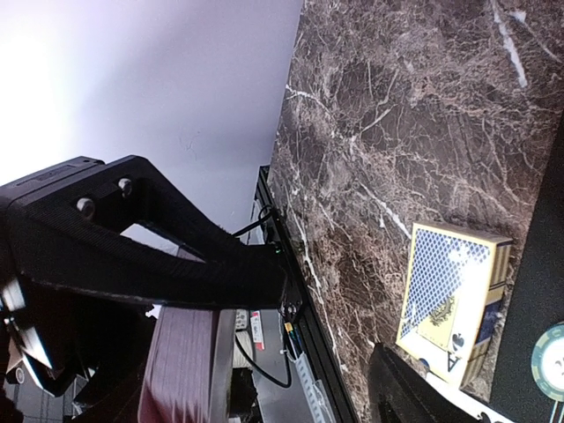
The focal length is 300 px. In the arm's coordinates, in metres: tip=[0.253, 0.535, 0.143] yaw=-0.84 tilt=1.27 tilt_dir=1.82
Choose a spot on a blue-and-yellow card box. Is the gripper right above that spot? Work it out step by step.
Blue-and-yellow card box: pixel (456, 272)
Spot straight below the gripper: (476, 309)
Error right in the image ~ -0.016 m
Error up in the image ~ 0.018 m
Image right, in the arm's axes = (cos(yaw), sin(yaw)) = (cos(-0.84), sin(-0.84)) = (0.667, -0.745)
Image up, in the arm's axes = (-sin(yaw), cos(yaw)) = (0.745, 0.667)
Move = error right * image right + error up * image up = -0.016 * (0.667, -0.745) + 0.018 * (0.745, 0.667) = (0.003, 0.024) m
New position = tip + move = (0.253, 0.535) + (0.003, 0.024) = (0.256, 0.559) m
Distance to move = sqrt(0.003**2 + 0.024**2) = 0.024 m
Lined up (within 0.02 m)? 0.024 >= 0.02, so no
